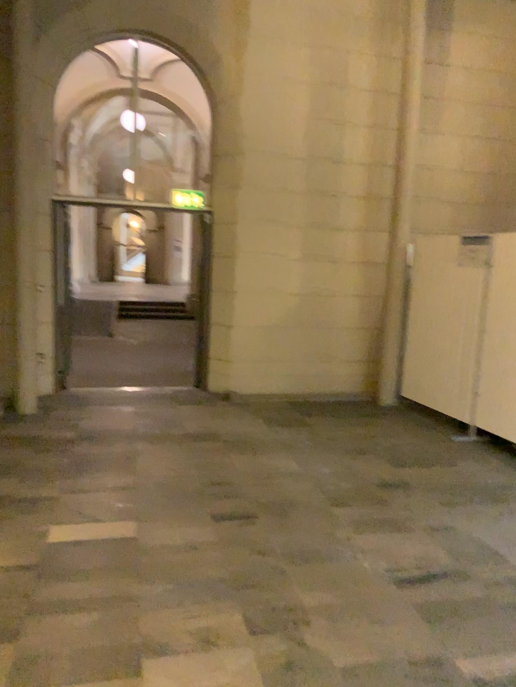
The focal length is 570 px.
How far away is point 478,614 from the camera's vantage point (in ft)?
8.80

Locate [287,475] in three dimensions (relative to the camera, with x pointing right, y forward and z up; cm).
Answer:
(23, 430, -105)

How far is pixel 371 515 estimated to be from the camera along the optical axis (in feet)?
12.1

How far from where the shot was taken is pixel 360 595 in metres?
2.79

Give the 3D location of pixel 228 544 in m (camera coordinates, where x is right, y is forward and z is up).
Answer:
(-0.16, 3.22, -1.18)

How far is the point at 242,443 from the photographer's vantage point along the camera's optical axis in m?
4.94

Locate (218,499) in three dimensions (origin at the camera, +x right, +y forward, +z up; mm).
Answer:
(-263, 3816, -1096)

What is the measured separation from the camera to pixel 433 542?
336cm

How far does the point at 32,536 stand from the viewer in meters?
3.20

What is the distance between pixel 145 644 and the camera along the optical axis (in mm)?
2359

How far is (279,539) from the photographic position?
10.9 feet

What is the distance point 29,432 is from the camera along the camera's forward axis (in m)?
4.95

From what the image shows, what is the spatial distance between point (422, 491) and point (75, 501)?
240cm

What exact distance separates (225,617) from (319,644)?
0.44 m

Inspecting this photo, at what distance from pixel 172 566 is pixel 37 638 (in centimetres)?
76
